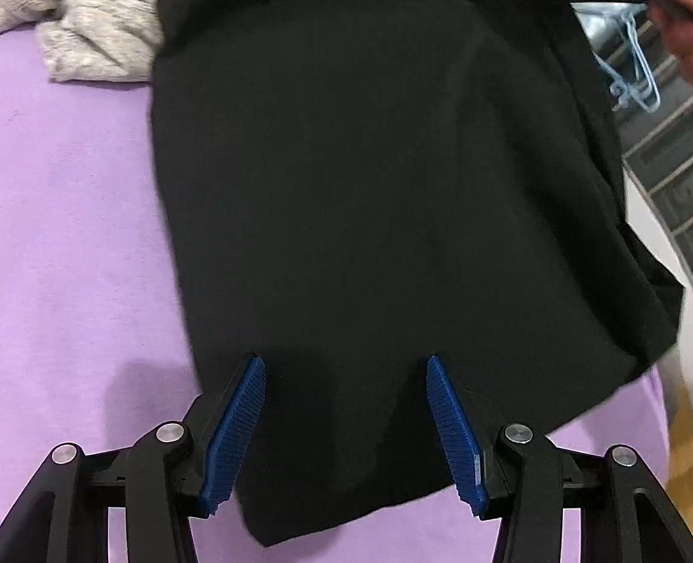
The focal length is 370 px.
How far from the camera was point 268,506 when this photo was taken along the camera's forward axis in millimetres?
126

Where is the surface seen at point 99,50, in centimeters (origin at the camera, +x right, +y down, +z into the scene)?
(-22.6, -21.2, 24.3)

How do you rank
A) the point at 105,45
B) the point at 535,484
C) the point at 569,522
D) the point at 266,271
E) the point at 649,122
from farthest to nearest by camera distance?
the point at 649,122 → the point at 105,45 → the point at 569,522 → the point at 266,271 → the point at 535,484

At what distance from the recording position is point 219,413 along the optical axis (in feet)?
0.270

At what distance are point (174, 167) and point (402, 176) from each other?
0.109 meters

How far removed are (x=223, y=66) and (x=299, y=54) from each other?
0.133 feet

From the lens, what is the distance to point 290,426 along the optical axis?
12.9cm

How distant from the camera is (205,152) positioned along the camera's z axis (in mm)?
160

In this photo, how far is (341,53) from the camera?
0.162m

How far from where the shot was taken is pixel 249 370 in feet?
0.340

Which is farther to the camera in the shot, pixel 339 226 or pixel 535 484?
pixel 339 226

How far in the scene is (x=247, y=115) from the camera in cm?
16.0

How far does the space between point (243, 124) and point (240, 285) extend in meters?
0.075

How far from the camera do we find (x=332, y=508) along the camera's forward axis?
128 mm

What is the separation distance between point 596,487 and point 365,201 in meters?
0.133

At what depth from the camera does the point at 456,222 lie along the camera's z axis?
163 mm

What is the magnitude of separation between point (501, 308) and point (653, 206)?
99.7 cm

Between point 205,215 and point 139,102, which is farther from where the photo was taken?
point 139,102

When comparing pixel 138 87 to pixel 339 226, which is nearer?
pixel 339 226

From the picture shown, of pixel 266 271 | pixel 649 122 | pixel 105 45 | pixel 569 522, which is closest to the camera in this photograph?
pixel 266 271

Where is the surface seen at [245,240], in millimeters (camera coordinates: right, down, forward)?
(-41, -17, 150)

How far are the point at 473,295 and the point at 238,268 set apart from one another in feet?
0.325

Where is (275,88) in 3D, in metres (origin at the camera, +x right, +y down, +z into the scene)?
(-0.034, -0.092, 0.161)
